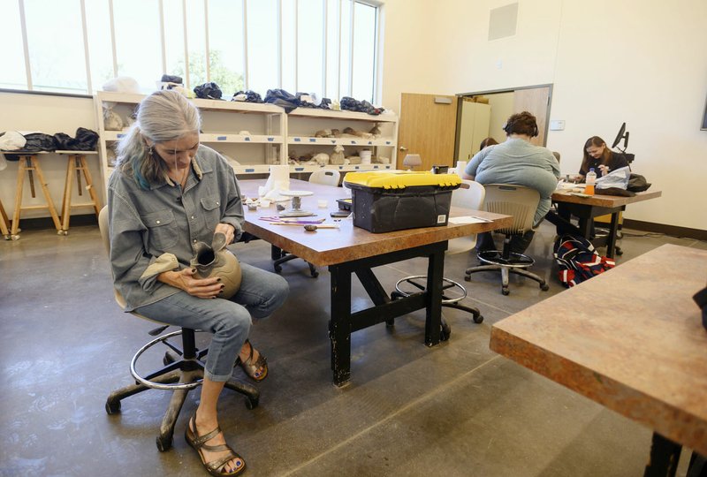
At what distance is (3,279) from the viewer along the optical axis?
298 centimetres

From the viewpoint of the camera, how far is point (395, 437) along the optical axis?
4.90ft

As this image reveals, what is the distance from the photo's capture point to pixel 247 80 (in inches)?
227

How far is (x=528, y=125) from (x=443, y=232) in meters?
1.64

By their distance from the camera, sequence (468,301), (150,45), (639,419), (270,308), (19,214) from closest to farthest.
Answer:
(639,419) < (270,308) < (468,301) < (19,214) < (150,45)

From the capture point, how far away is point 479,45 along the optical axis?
21.9 ft

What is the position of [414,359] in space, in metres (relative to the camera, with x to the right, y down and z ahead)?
(0.31, 0.61, 2.02)

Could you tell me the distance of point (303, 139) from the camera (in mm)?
5621

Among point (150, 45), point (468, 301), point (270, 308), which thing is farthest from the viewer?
point (150, 45)

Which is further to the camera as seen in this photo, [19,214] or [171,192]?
[19,214]

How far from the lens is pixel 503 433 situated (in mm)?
1528

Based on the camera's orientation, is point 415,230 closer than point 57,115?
Yes

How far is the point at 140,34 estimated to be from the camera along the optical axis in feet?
16.3

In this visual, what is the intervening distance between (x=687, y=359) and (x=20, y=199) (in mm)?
5425

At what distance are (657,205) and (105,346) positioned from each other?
609 centimetres

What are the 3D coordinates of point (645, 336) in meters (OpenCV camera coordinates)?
(0.46, 0.16, 0.65)

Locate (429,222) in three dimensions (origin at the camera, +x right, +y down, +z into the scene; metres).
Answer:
(0.33, -0.07, 1.77)

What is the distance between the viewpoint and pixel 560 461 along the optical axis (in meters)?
1.39

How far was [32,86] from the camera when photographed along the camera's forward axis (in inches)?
175

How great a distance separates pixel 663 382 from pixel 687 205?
5748 mm

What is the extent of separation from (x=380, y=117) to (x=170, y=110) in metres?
5.46

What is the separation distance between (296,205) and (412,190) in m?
0.65
